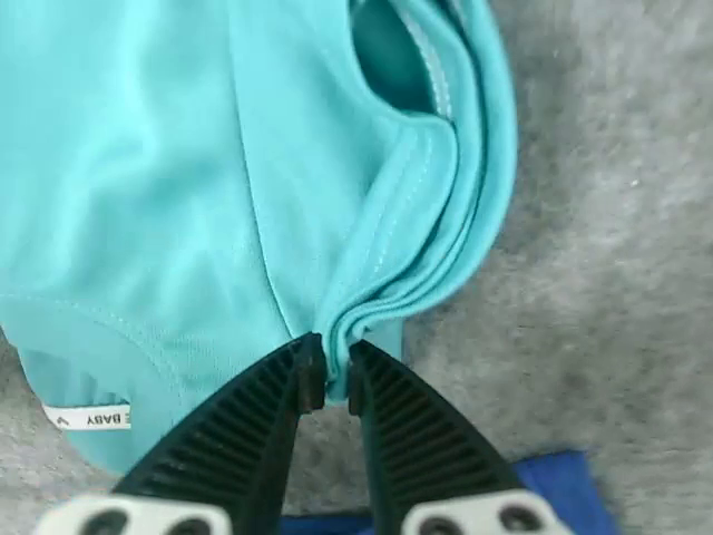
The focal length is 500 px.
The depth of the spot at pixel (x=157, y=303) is 0.169 m.
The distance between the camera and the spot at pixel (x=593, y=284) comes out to 0.155 m.
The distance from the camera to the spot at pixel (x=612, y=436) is 0.181 m.
